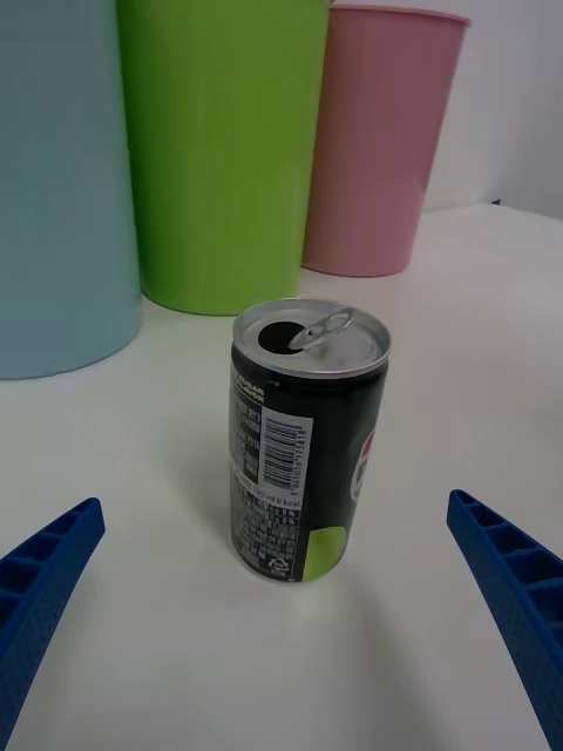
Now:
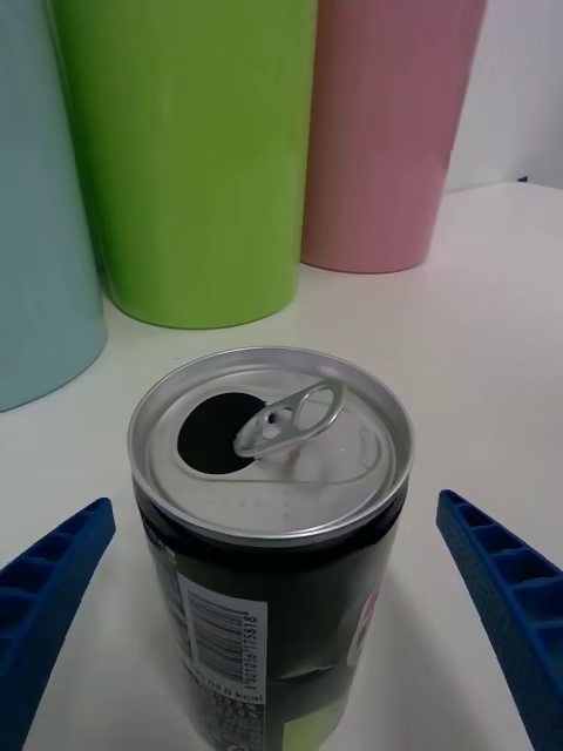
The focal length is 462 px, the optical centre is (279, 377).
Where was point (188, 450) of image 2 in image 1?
[264, 344]
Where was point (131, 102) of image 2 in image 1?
[179, 130]
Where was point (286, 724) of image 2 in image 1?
[311, 533]
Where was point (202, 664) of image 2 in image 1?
[264, 482]
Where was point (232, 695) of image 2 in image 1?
[281, 503]
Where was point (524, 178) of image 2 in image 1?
[497, 201]
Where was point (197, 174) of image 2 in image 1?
[226, 188]
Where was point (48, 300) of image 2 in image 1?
[108, 283]
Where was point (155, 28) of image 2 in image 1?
[203, 77]
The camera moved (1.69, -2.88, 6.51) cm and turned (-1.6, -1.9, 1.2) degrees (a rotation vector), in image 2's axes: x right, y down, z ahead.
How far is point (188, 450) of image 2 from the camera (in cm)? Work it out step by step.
Same point in image 1: (264, 344)
Lens distortion: small
With the camera's turn undone = (264, 344) rotated by (1.6, 1.9, -1.2) degrees = (278, 331)
Parallax in y = 331 - 450 = -119 px
Pixels from centre = 331 - 377 = -46 px
Depth = (focal length * move down - pixels from centre * move ahead) / parallax = (462 * (-2.88) - (-46) * 6.51) / (-119) = (-1330.56 - (-299.46)) / (-119) = -1031.1 / (-119) = 8.7 cm
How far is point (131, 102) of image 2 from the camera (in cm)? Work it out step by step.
Same point in image 1: (179, 130)
Lens distortion: small
With the camera's turn undone = (179, 130) rotated by (1.6, 1.9, -1.2) degrees = (188, 117)
Parallax in x = 188 - 131 = 57 px
Pixels from centre = 188 - 279 = -91 px
Depth = (focal length * move right - pixels from centre * move ahead) / parallax = (462 * 1.69 - (-91) * 6.51) / 57 = (780.78 - (-592.41)) / 57 = 1373.19 / 57 = 24.1 cm
